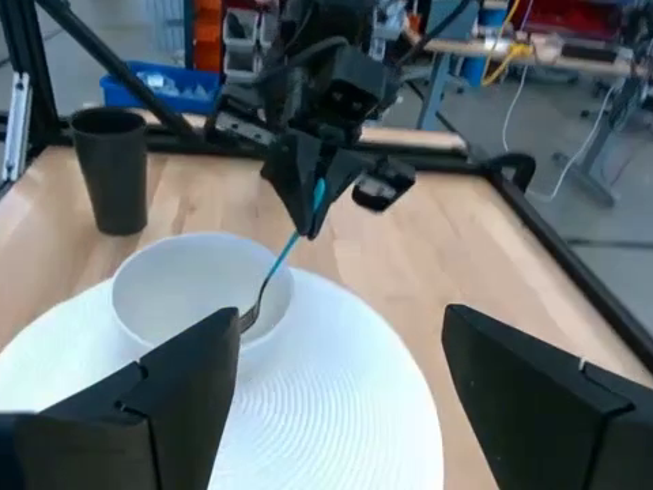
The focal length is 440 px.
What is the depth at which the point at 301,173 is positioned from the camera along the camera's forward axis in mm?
339

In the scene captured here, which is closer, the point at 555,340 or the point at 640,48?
the point at 555,340

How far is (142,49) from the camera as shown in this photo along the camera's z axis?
9.883 ft

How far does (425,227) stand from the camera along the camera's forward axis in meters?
0.619

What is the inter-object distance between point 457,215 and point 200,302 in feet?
1.321

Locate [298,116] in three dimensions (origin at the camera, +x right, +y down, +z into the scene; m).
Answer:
(-0.023, -0.104, 0.355)

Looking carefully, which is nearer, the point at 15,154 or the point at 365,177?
the point at 365,177

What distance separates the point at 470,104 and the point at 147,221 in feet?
12.325

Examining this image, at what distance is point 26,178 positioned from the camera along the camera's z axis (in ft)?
1.866

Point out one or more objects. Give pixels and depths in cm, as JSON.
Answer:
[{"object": "bowl", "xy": [180, 293], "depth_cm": 42.0}, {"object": "fork", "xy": [272, 268], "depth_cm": 40.2}]

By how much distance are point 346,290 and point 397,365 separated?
0.347ft

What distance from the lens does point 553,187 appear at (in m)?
2.807

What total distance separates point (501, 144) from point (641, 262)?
1.209 metres

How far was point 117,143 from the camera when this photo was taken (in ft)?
1.412

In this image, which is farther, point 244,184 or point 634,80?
point 634,80

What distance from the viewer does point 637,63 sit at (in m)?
2.291

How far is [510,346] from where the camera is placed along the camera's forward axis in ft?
0.269

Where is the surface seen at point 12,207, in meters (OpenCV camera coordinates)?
(-0.387, -0.046, 0.513)
